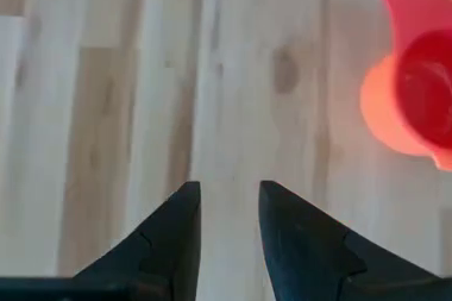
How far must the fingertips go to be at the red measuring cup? That's about 0.239 m.
